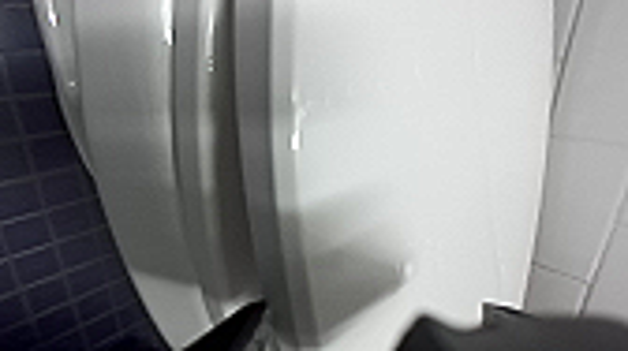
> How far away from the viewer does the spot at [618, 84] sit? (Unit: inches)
12.5in.
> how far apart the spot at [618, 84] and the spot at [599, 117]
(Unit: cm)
3.3cm.
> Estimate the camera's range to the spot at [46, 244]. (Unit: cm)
47.5cm.
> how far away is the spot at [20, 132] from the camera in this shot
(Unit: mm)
426mm.
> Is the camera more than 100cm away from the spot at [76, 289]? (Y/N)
N.
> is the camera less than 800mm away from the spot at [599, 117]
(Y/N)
Y.
